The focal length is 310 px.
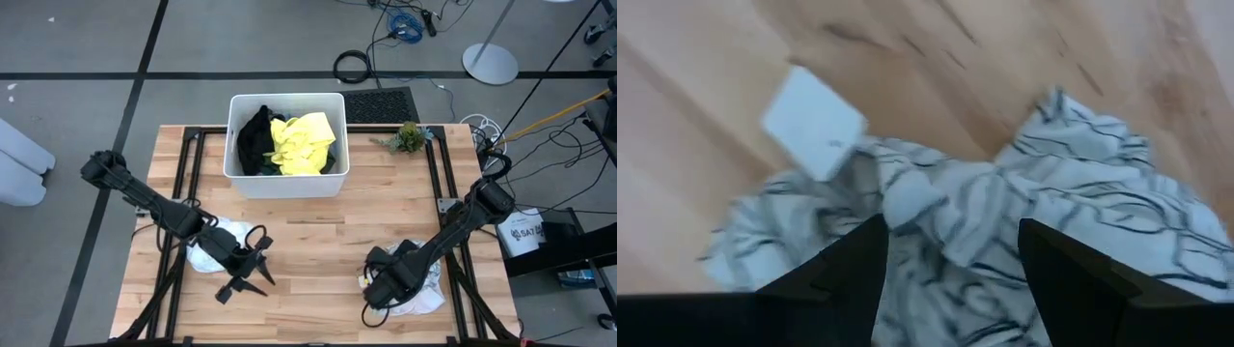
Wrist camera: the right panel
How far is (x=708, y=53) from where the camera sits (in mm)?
140

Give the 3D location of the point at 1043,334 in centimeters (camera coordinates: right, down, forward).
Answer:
(3.8, 5.2, 9.9)

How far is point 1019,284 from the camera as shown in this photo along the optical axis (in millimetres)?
104

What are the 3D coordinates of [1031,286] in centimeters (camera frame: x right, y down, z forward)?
(3.3, 3.5, 9.5)

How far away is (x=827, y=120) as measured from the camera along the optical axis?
0.14 metres

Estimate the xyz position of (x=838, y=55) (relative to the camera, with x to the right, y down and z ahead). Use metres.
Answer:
(-0.041, -0.056, 0.148)

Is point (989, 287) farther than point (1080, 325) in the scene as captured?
Yes

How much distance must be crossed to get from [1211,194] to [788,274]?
0.849ft

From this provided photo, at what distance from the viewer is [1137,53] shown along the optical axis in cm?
17.1

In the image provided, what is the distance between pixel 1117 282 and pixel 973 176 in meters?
0.06

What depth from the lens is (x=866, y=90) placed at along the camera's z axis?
15.4 cm

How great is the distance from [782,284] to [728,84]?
0.12 m

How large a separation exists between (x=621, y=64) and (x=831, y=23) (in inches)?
3.61

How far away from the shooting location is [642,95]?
0.14 metres

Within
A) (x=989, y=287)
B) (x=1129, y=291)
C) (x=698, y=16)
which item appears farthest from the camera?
(x=698, y=16)

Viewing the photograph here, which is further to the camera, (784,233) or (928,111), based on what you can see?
(928,111)

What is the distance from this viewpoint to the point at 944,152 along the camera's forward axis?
6.58 inches

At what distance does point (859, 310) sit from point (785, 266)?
57 mm

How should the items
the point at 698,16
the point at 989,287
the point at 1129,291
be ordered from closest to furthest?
the point at 1129,291
the point at 989,287
the point at 698,16

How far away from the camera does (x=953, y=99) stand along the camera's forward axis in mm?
162

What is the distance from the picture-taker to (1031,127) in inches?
6.47

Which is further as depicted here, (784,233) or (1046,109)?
(1046,109)

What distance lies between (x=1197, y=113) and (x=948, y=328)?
197 millimetres
